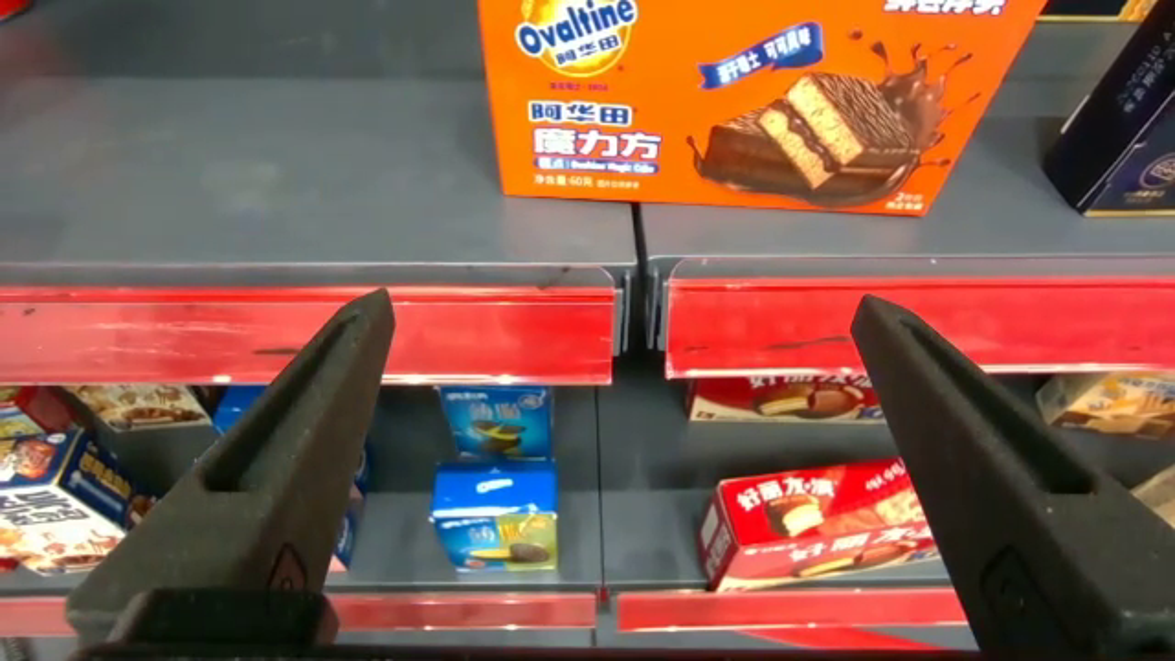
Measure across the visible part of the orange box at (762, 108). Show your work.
True size ≈ 17.1 cm
Endpoints: (491, 108), (986, 108)
Size in the image = 986 − 491 = 495 px
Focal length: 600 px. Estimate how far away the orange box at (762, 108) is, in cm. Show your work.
Depth = focal length × true size / size in the image = 600 × 17.1 / 495 = 20.7 cm
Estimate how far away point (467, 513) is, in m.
0.467
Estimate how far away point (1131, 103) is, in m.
0.219
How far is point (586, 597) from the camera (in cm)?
53.3
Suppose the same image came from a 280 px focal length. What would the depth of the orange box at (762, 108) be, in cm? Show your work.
Depth = focal length × true size / size in the image = 280 × 17.1 / 495 = 9.7 cm
